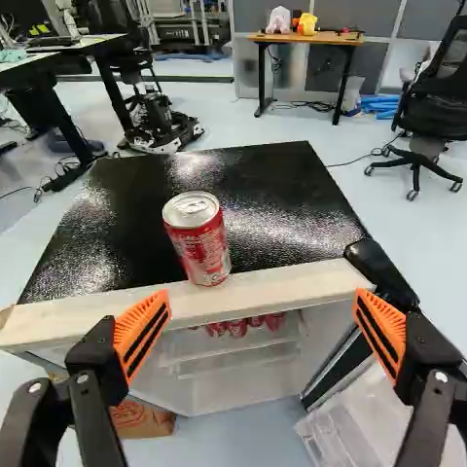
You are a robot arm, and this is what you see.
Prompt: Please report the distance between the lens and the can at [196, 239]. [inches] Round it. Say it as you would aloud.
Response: Nine inches.

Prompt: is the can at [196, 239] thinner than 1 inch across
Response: No.

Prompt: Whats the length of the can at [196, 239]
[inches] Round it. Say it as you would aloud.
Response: Four inches.

